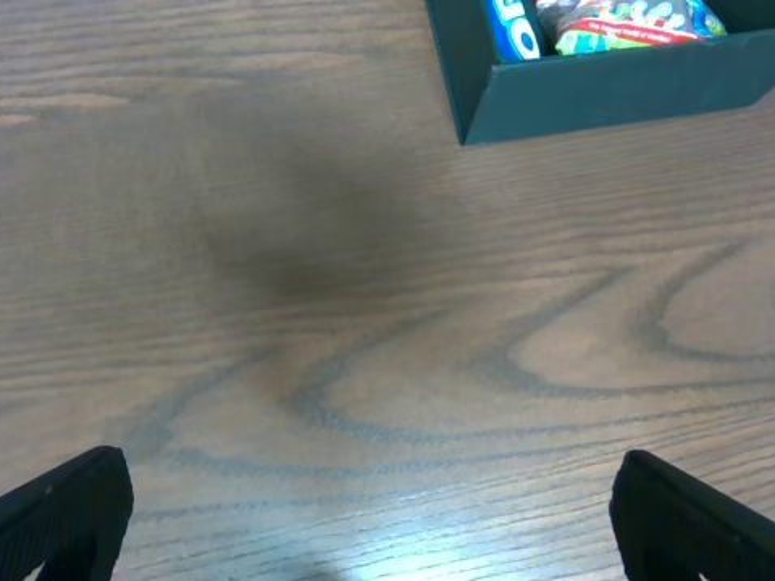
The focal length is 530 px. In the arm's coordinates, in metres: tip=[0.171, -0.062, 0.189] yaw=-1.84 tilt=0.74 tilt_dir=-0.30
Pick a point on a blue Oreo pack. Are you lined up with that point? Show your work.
Blue Oreo pack: pixel (519, 34)
Spot straight below the gripper: (352, 454)
Offset right in the picture: about 0.092 m
Offset up in the picture: about 0.237 m
Picture right, in the arm's axes = (cos(yaw), sin(yaw)) = (cos(-1.84), sin(-1.84)) = (-0.266, -0.964)
Picture up, in the arm's axes = (-sin(yaw), cos(yaw)) = (0.964, -0.266)
Move = offset right * picture right + offset up * picture up = 0.092 * (-0.266, -0.964) + 0.237 * (0.964, -0.266) = (0.204, -0.152) m
New position = tip + move = (0.171, -0.062) + (0.204, -0.152) = (0.375, -0.214) m
Distance to move = sqrt(0.204^2 + (-0.152)^2) = 0.254 m
Lined up (within 0.02 m)? 0.254 >= 0.02, so no
